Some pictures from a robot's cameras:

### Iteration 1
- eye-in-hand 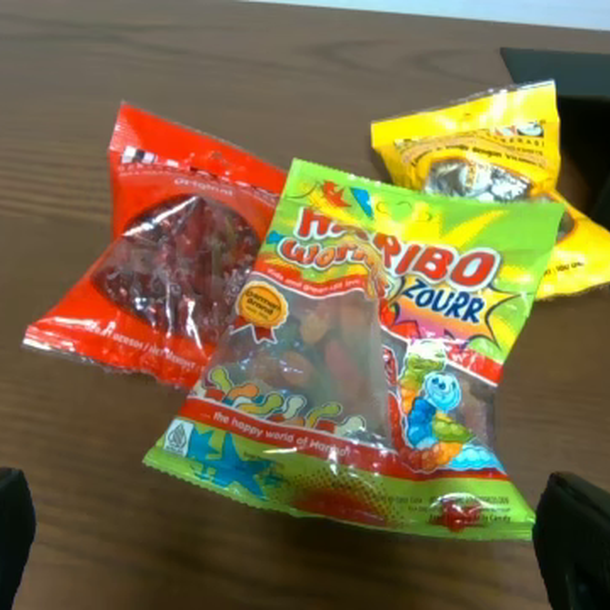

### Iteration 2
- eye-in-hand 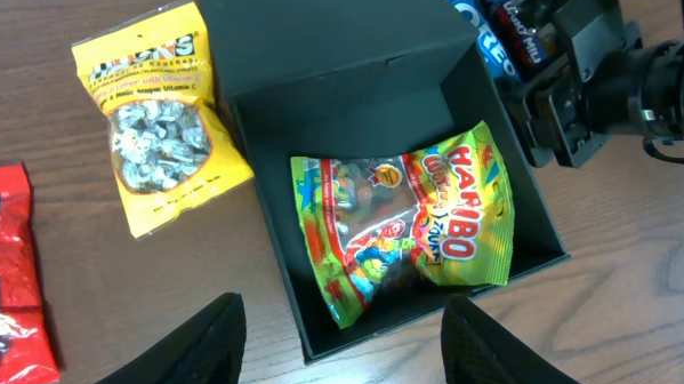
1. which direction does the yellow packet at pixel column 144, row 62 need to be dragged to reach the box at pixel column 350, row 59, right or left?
right
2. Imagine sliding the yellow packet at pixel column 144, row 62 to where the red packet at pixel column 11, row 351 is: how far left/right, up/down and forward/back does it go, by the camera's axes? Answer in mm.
74 left, 213 down, 35 back
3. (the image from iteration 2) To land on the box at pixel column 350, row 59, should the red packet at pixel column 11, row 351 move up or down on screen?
up
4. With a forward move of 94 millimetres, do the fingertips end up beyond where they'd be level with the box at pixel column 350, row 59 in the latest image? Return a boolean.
false
